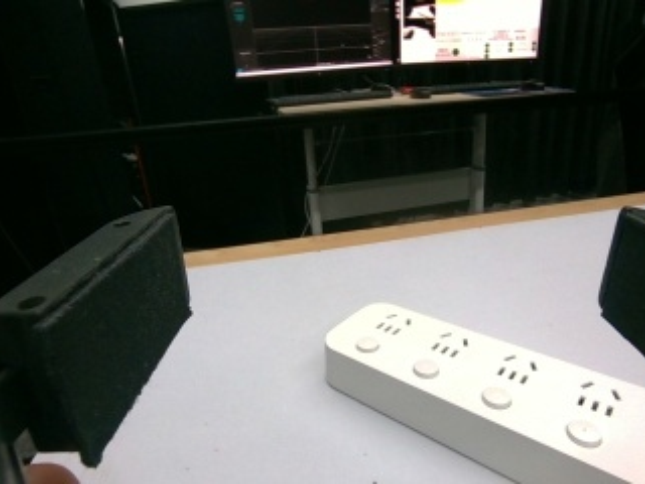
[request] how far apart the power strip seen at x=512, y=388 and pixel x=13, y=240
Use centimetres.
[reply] About 144.6 cm.
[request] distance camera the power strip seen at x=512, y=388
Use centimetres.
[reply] Its depth is about 23.2 cm.
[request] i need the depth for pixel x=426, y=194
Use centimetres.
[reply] 204.0 cm or so.
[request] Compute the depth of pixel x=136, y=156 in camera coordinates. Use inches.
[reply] Pixel x=136, y=156 sits about 78.4 in away.
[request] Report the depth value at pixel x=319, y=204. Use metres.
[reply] Approximately 1.942 m.
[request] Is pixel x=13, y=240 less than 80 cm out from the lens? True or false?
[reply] False.
